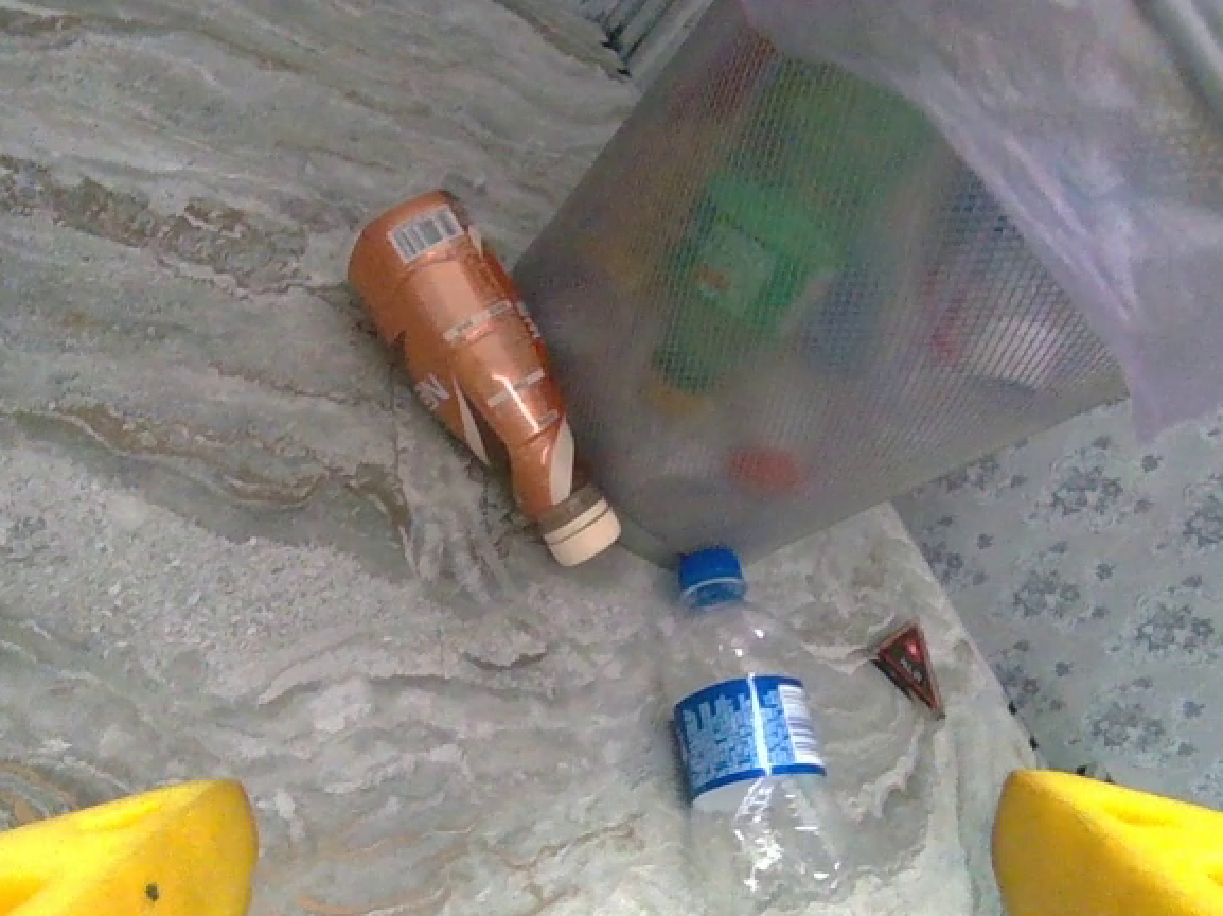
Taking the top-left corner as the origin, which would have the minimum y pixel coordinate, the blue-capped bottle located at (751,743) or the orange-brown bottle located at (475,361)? the orange-brown bottle
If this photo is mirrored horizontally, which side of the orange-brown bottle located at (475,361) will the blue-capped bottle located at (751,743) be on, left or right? left
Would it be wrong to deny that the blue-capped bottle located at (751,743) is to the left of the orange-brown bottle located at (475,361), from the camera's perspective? no
